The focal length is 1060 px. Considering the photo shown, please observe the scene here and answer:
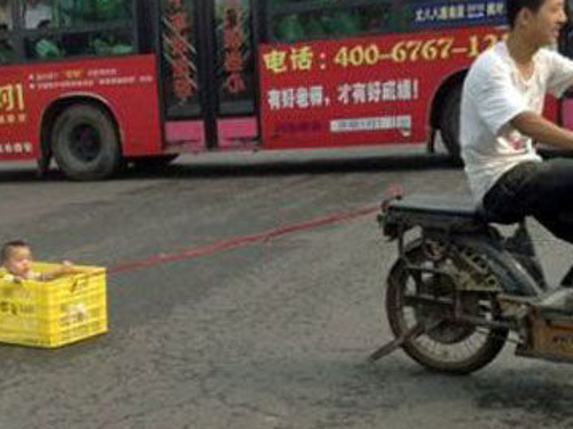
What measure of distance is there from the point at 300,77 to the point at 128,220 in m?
3.26

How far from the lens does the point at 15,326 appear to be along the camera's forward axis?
5.78m

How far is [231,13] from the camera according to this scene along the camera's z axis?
12.6 metres

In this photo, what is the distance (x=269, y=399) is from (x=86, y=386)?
92 cm

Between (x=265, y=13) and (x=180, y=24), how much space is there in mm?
1106

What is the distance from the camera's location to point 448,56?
11693 millimetres

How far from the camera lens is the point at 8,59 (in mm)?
13641

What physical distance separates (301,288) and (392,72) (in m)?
5.71

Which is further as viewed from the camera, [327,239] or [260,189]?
[260,189]

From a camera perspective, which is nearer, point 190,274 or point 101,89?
point 190,274

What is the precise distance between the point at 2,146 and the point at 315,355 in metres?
9.57

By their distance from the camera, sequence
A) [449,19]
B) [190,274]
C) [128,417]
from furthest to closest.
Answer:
1. [449,19]
2. [190,274]
3. [128,417]

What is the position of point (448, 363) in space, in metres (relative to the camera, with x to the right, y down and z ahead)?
(0.74, 0.68, 4.86)

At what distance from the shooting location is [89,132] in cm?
1363

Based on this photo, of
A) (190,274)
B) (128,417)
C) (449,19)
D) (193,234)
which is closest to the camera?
(128,417)

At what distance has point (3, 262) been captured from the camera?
5926mm

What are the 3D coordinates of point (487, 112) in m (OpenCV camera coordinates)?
(0.81, -0.42, 4.25)

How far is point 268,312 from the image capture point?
245 inches

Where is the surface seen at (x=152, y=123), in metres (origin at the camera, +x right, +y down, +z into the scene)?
(-1.67, -1.13, 13.07)

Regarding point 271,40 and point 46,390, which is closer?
point 46,390

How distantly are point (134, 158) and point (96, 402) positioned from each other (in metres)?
9.49

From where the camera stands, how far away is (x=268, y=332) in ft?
19.0

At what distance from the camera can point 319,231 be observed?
28.6 ft
